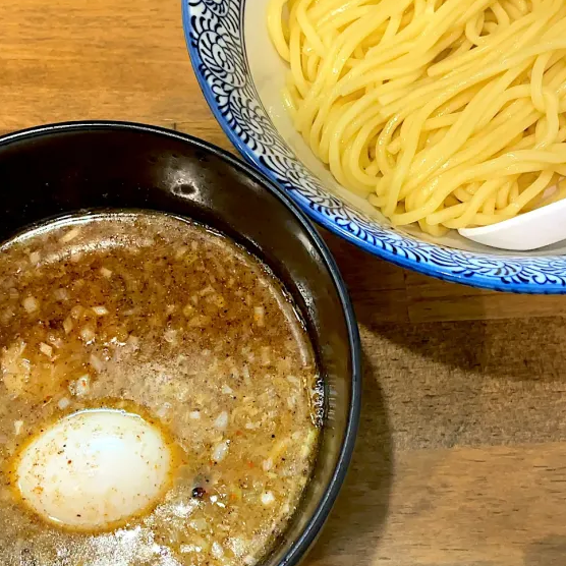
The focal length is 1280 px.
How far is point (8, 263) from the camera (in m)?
0.405
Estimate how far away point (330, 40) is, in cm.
43.6
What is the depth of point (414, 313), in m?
0.433
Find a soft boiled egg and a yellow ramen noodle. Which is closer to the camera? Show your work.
Soft boiled egg: at (95, 469), depth ≈ 37.5 cm
Yellow ramen noodle: at (477, 53), depth ≈ 43.1 cm
Depths: 37.5 < 43.1
Closer to the camera: soft boiled egg
